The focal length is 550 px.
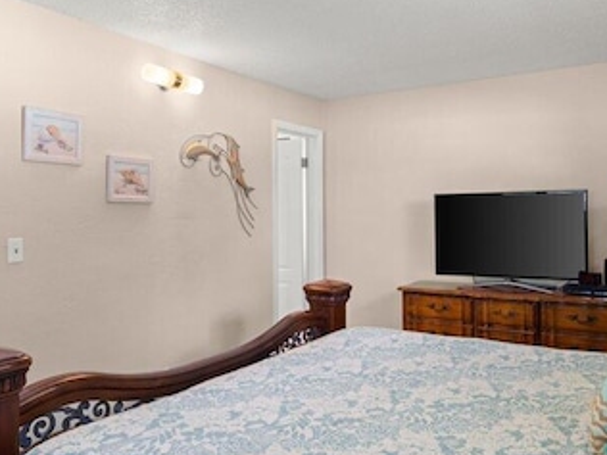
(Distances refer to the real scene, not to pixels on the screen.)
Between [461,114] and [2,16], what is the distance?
319cm

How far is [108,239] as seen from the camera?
3.22 meters

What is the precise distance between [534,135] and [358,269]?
1.86 m

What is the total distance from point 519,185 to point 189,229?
247 centimetres

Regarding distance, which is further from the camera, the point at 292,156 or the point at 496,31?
the point at 292,156

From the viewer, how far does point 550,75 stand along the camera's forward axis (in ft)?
13.0

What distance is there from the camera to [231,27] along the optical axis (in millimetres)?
3123

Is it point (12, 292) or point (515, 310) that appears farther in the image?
point (515, 310)

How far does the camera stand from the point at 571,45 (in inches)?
133

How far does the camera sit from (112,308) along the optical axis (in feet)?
10.6

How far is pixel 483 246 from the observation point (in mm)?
4044

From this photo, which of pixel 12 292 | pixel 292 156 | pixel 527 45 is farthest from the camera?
pixel 292 156

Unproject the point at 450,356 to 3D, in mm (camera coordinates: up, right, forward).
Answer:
(-516, 597, 2200)

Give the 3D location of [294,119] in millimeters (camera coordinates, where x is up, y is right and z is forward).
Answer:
(928, -64, 4692)

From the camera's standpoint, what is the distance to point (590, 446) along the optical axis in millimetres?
1317

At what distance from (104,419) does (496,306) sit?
2.87 meters

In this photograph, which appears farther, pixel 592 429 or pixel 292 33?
pixel 292 33

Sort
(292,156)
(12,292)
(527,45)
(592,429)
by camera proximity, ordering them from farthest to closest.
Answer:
(292,156) → (527,45) → (12,292) → (592,429)

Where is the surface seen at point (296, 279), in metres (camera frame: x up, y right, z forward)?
(-0.47, -0.05, 5.09)

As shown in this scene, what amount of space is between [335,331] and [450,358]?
65cm

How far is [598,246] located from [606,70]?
4.13 ft

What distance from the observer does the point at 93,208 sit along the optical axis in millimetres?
3145

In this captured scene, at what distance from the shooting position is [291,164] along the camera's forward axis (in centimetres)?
514
